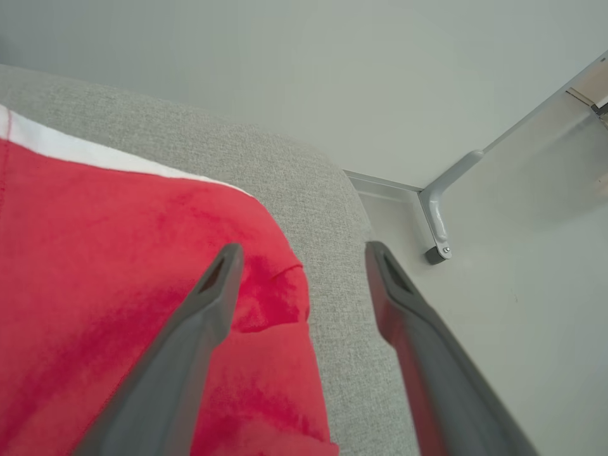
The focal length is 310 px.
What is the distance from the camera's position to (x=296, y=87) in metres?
0.493

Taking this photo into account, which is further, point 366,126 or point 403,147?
point 403,147

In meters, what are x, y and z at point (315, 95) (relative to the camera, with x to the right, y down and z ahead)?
(0.018, -0.217, 0.511)

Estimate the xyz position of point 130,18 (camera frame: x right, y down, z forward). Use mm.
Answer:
(-209, -254, 358)

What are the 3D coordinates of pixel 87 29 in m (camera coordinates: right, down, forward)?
(-0.263, -0.243, 0.357)

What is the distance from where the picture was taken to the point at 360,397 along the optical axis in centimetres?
18.8

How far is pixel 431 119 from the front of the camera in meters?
0.616

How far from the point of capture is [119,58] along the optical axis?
39.6 cm

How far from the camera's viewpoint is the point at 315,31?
422mm

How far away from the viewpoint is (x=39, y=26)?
0.343m

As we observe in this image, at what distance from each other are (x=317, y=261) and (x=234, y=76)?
35.7cm

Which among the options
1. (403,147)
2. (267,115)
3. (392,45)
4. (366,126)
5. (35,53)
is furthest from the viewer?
(403,147)

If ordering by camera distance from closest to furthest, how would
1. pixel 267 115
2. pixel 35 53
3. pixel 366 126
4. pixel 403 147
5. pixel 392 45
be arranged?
pixel 35 53 → pixel 392 45 → pixel 267 115 → pixel 366 126 → pixel 403 147

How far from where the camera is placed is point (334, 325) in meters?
0.205

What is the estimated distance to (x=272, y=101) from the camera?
506 millimetres

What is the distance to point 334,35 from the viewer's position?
43.2 cm

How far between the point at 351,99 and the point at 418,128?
17.7 cm

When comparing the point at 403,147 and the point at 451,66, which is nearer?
the point at 451,66

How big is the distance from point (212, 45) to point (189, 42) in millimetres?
30

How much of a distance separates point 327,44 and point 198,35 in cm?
17.6

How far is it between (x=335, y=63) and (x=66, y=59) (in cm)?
36.9

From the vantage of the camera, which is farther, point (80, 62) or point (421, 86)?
point (421, 86)

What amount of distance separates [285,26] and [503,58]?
365mm
